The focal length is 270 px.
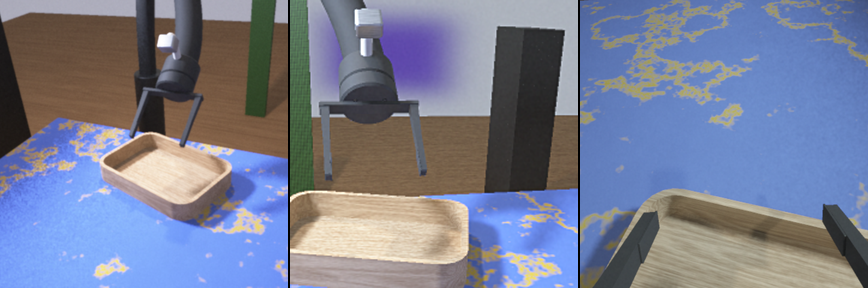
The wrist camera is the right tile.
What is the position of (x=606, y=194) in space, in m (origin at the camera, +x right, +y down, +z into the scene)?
(-0.127, 0.055, 0.296)

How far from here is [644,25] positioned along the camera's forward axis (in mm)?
563

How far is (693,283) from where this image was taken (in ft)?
0.745

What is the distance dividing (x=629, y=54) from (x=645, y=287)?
1.314 feet

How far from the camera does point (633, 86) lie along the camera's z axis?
426 millimetres

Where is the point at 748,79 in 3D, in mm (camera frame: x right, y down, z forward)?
(37, -98, 413)

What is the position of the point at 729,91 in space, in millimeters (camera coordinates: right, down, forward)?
(8, -78, 398)

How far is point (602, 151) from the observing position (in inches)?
13.33

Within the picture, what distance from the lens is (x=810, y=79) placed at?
401 millimetres

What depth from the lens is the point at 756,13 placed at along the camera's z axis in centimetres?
56.0

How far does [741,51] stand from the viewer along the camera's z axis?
0.467 meters

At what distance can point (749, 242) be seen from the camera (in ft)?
0.807

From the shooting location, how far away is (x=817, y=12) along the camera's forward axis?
1.791 ft
